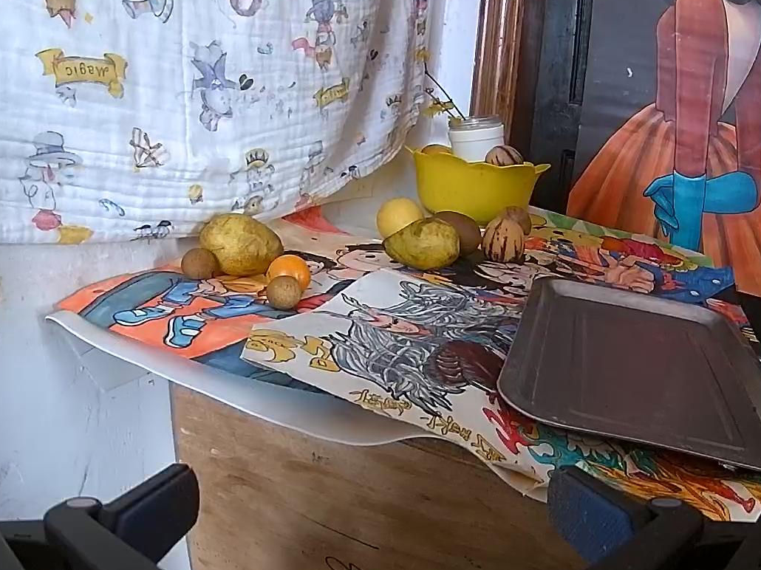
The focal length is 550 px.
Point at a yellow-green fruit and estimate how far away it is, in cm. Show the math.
Position in the image: (240, 244)
Edges: (218, 267), (258, 221)
Span in pixels = √((258 - 218)² + (267 - 221)²) = 61 px
Actual span ≈ 5.1 cm
Depth = focal length × actual span / span in pixels = 550 × 5.1 / 61 = 46.0 cm
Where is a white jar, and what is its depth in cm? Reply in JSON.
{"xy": [476, 135], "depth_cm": 72.4}
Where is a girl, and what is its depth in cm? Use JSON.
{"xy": [724, 83], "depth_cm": 85.2}
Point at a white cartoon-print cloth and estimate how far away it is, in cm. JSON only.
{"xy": [74, 9], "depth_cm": 26.4}
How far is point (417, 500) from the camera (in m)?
0.400
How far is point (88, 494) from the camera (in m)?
0.421
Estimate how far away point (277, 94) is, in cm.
46.5
